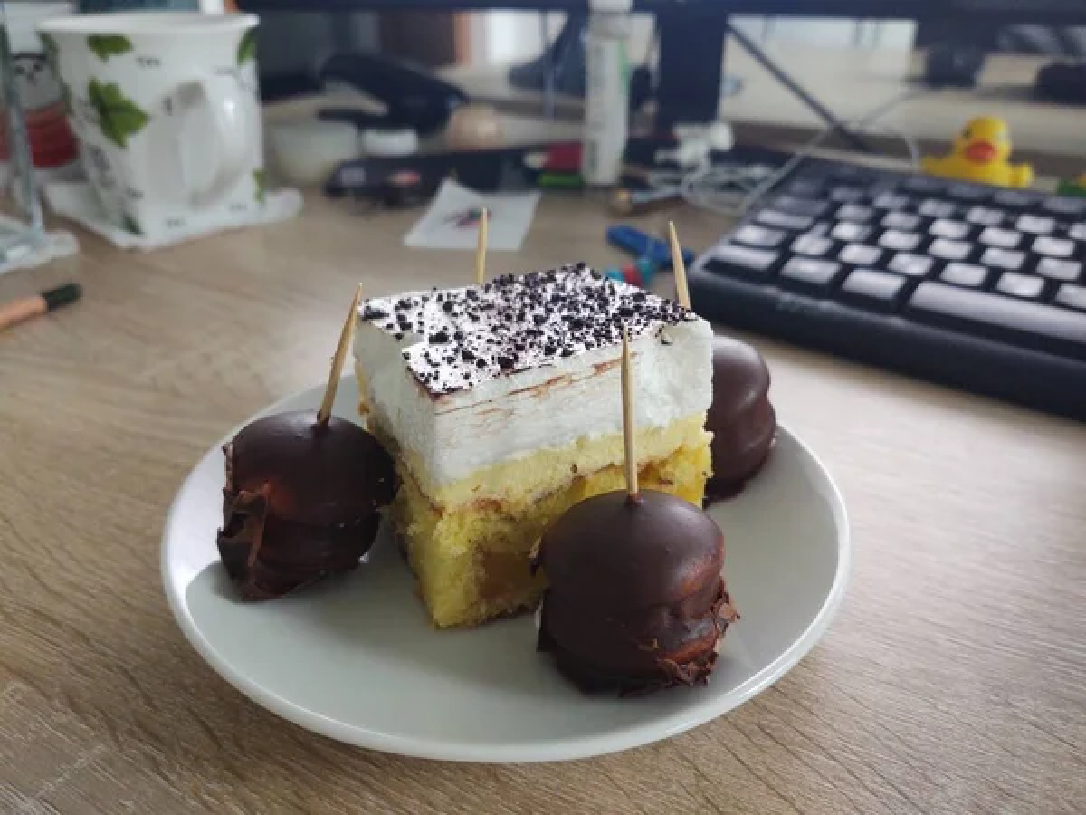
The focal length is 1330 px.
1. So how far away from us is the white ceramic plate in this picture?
34.0cm
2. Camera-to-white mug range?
59.3cm
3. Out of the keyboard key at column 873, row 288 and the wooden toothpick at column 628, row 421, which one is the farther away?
The keyboard key
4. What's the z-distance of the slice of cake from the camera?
35.5cm
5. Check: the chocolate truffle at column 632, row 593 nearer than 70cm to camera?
Yep
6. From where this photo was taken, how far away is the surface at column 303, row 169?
73.6cm
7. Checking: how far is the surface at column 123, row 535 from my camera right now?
39.4cm
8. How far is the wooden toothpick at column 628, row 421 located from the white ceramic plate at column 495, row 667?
7.2cm
